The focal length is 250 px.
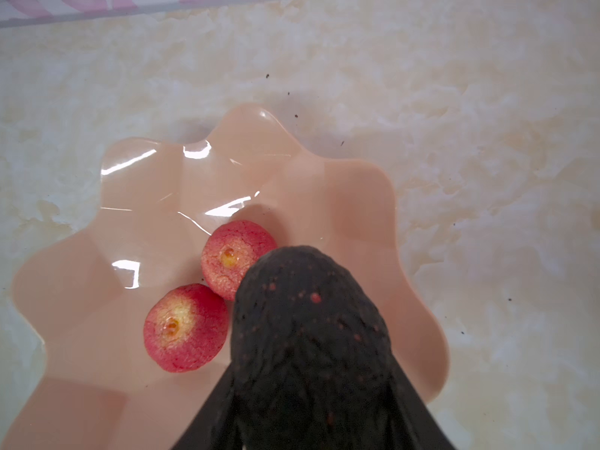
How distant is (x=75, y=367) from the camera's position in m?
0.170

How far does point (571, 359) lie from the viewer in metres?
0.169

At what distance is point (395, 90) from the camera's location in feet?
0.771

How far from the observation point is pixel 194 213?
0.206 m

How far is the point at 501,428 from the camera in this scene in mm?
166

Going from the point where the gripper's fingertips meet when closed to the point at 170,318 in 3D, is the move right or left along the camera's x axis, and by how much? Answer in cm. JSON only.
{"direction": "left", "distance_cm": 8.2}

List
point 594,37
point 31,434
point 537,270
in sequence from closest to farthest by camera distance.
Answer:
1. point 31,434
2. point 537,270
3. point 594,37

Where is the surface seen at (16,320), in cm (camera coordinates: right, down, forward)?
(-24.8, 7.8, 23.1)

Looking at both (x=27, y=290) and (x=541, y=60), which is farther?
(x=541, y=60)

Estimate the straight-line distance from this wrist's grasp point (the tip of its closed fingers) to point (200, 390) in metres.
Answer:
0.132

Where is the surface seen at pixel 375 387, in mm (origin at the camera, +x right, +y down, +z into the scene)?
(19, 39, 64)

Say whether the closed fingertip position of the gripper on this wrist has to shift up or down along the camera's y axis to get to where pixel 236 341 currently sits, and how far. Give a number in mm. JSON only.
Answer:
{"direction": "up", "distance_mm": 19}

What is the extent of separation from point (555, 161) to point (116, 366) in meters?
0.368

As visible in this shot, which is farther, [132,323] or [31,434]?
[132,323]

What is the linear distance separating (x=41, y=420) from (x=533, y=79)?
43.2 cm

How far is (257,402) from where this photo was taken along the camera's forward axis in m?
0.061

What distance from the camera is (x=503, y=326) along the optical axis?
0.179 meters

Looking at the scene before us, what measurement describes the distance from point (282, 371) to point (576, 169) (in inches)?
11.00

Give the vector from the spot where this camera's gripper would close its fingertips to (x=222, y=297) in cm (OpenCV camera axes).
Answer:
(-5.7, -0.2, 8.6)

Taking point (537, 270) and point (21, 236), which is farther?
point (21, 236)

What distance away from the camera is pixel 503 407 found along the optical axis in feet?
0.553

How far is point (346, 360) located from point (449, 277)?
167 mm

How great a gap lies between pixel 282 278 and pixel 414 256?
15.7cm

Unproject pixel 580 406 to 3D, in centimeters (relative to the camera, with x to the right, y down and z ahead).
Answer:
(18.9, 11.5, 16.3)

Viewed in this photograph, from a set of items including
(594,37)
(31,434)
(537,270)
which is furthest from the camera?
(594,37)

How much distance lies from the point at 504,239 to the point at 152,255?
0.276m

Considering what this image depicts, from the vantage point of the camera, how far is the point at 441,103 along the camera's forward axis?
22.6 cm
